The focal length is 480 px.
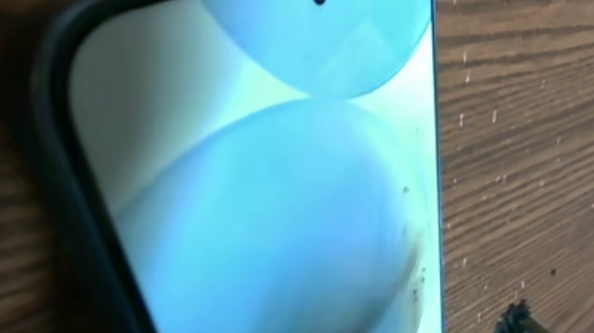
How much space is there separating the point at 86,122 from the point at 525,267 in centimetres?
14.4

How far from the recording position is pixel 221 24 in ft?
0.224

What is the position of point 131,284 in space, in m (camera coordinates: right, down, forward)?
(-0.023, 0.017, 0.070)

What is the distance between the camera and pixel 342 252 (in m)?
0.093

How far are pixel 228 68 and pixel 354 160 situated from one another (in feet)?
0.101

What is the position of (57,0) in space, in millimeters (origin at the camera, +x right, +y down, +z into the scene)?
(-31, -22, 66)

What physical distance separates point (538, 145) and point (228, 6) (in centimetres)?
10.7

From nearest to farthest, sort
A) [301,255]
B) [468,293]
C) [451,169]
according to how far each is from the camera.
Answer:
[301,255]
[451,169]
[468,293]

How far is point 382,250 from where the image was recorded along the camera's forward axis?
3.99 inches

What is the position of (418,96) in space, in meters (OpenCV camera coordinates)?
(0.025, -0.014, 0.096)

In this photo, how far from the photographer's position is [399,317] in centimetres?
11.1

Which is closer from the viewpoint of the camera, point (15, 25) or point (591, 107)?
point (15, 25)

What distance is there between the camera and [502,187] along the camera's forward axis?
0.133 metres

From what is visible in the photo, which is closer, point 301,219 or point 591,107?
point 301,219

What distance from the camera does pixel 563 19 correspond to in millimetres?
123

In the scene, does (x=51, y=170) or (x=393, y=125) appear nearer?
(x=51, y=170)

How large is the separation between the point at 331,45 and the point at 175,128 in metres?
0.029

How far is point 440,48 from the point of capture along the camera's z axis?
0.104 m

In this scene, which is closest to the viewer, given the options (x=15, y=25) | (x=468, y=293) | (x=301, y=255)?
(x=15, y=25)

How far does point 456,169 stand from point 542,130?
0.119 feet

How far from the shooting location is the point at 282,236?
8.3 cm

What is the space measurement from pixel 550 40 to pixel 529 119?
0.071ft

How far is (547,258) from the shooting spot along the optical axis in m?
0.161
